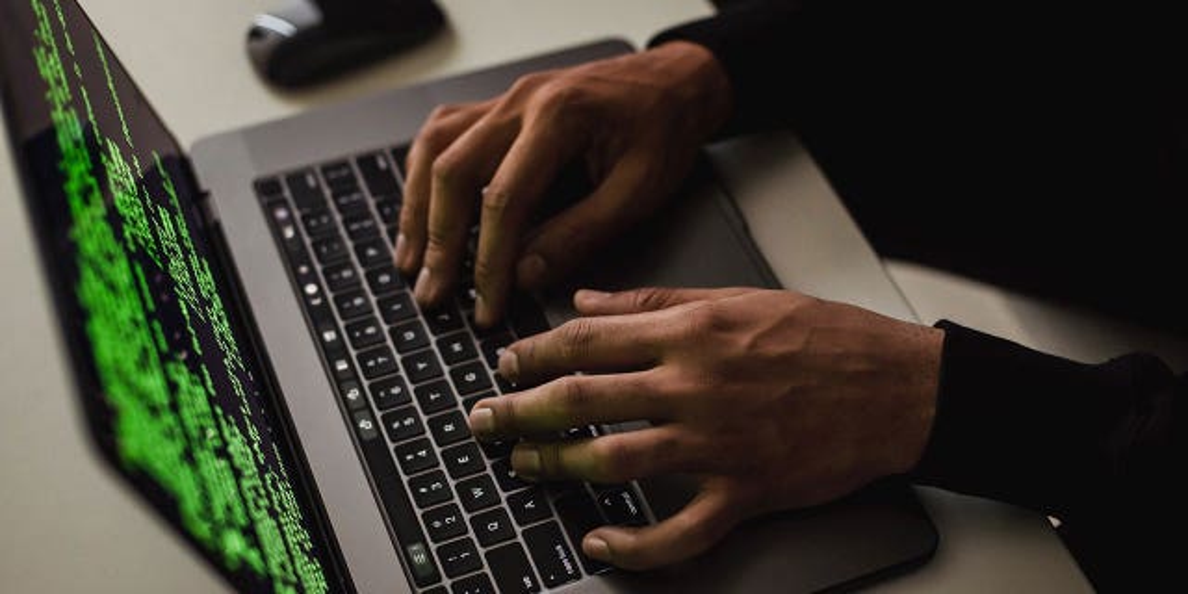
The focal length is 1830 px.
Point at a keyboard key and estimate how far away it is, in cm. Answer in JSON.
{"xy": [580, 524], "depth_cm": 58.5}
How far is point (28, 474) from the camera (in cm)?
61.2
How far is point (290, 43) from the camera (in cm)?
69.4
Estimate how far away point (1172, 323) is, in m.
0.71
